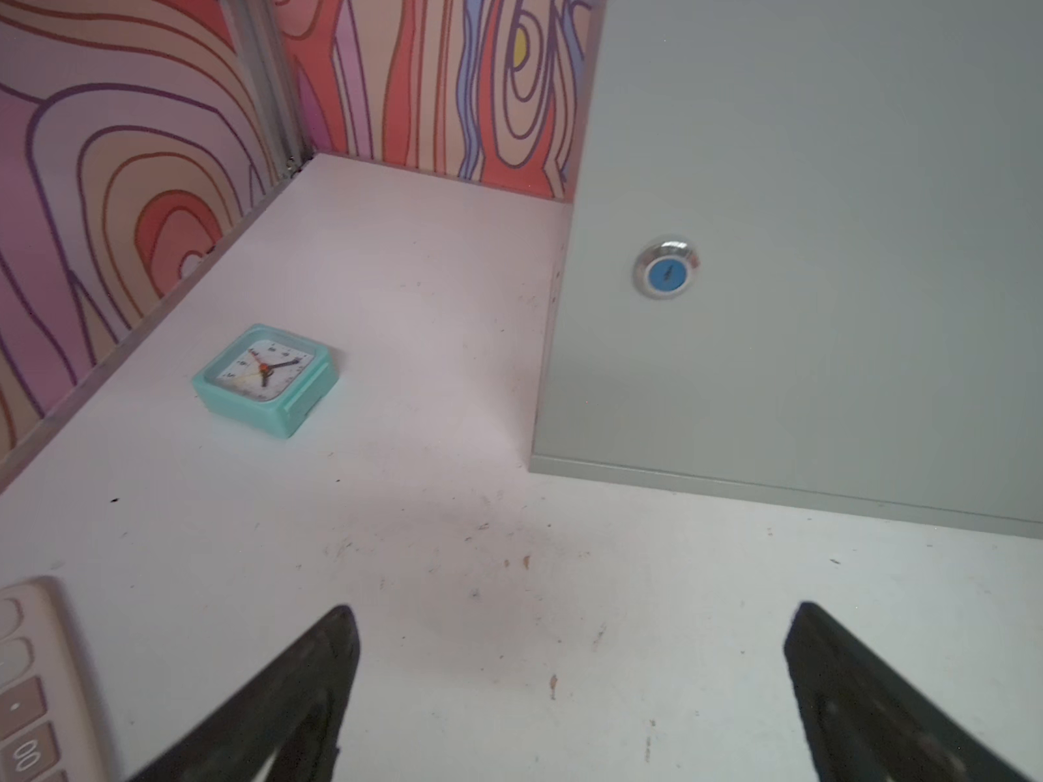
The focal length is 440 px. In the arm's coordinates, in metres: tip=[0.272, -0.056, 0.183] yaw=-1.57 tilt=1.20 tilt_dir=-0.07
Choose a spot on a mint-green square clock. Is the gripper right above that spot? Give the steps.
Mint-green square clock: at (264, 381)
Where the gripper would land: (504, 733)
Offset right in the picture ≈ -0.176 m
Offset up in the picture ≈ 0.172 m
Picture right, in the arm's axes = (cos(yaw), sin(yaw)) = (cos(-1.57), sin(-1.57)) = (0.001, -1.000)
Picture up, in the arm's axes = (-sin(yaw), cos(yaw)) = (1.000, 0.001)
Move = offset right · picture right + offset up · picture up = -0.176 · (0.001, -1.000) + 0.172 · (1.000, 0.001) = (0.172, 0.176) m
New position = tip + move = (0.272, -0.056) + (0.172, 0.176) = (0.444, 0.120) m
Length of the move = √(0.172² + 0.176²) = 0.246 m
Lined up (within 0.02 m)? 0.246 ≥ 0.02, so no
